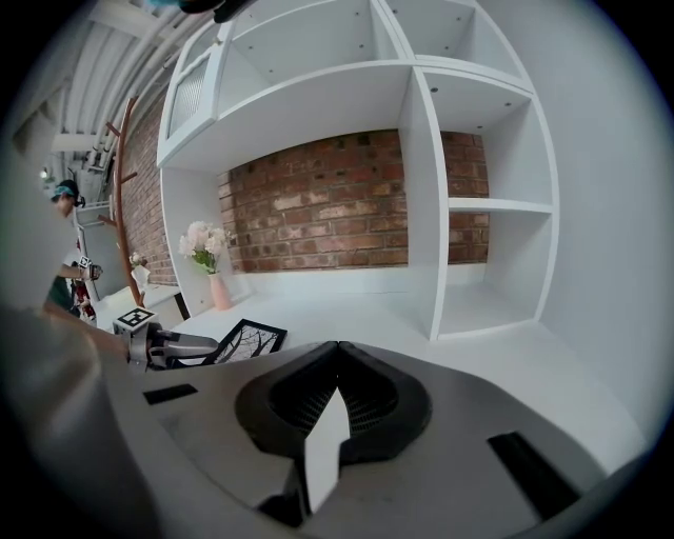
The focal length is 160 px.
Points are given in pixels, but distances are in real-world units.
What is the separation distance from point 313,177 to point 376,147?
24.0cm

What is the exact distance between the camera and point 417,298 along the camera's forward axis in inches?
14.47

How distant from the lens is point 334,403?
7.30 inches

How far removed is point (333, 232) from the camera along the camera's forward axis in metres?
0.566

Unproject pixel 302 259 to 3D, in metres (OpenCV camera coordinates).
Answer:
(-0.141, -0.026, 0.620)

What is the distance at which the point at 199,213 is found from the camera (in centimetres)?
46.1

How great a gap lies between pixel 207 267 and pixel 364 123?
61.2cm

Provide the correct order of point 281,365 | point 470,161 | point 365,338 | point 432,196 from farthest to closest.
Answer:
point 470,161 → point 365,338 → point 432,196 → point 281,365

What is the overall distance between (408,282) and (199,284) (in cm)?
71.2

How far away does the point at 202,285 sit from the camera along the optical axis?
0.474 metres

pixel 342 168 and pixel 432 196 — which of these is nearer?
pixel 432 196

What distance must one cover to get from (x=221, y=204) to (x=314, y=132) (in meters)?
0.553

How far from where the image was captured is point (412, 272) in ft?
1.379

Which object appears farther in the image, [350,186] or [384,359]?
[350,186]

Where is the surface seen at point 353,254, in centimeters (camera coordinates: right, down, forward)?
(5.4, -4.3, 57.3)

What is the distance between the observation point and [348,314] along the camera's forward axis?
405 mm

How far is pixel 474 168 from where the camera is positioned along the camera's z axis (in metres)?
0.405

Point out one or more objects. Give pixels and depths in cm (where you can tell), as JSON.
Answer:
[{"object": "person", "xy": [65, 243]}, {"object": "brick wall", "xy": [315, 210], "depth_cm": 55.6}]
